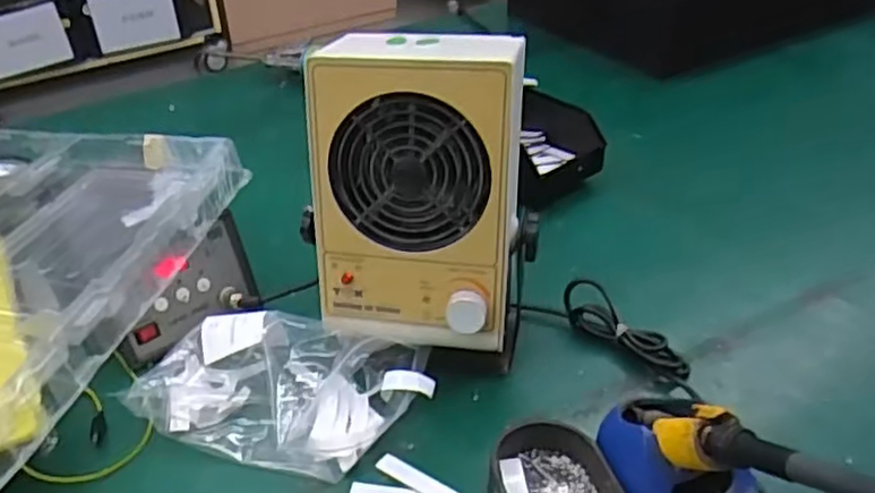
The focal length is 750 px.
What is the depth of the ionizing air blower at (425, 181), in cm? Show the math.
Edges: (474, 34), (468, 367)
True size ≈ 25.1 cm
Apparent size = √((474 - 468)² + (367 - 34)²) = 333 px
Distance = focal length · true size / apparent size = 750 · 25.1 / 333 = 56.5 cm
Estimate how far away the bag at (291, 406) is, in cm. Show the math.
Edges: (119, 398), (426, 351)
True size ≈ 23.7 cm
Apparent size = √((426 - 119)² + (398 - 351)²) = 311 px
Distance = focal length · true size / apparent size = 750 · 23.7 / 311 = 57.2 cm
